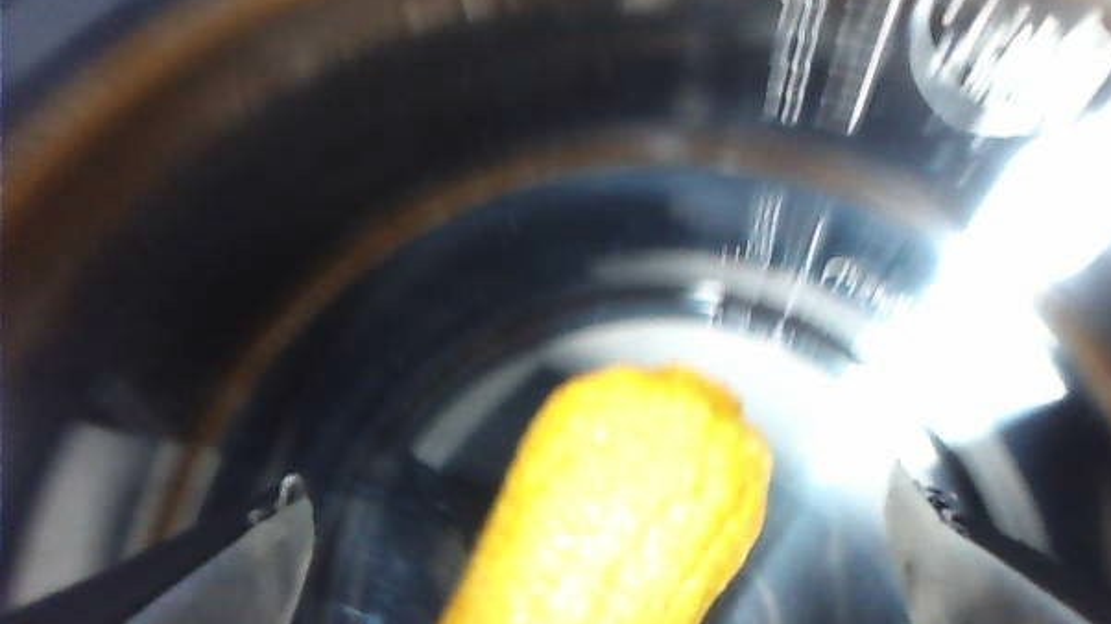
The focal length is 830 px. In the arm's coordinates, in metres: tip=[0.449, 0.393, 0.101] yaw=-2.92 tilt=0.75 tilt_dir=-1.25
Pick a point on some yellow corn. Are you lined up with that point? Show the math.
Yellow corn: pixel (608, 547)
Spot straight below the gripper: (604, 501)
Error right in the image ≈ 0.001 m
Error up in the image ≈ -0.008 m
Image right, in the arm's axes = (cos(yaw), sin(yaw)) = (cos(-2.92), sin(-2.92)) = (-0.976, -0.220)
Image up, in the arm's axes = (-sin(yaw), cos(yaw)) = (0.220, -0.976)
Move = error right × image right + error up × image up = 0.001 × (-0.976, -0.220) + (-0.008) × (0.220, -0.976) = (-0.003, 0.008) m
Goal = tip + move = (0.449, 0.393) + (-0.003, 0.008) = (0.446, 0.401) m
Distance to move = √((-0.003)² + 0.008²) = 0.009 m
Lined up (within 0.02 m)? 0.009 < 0.02, so yes
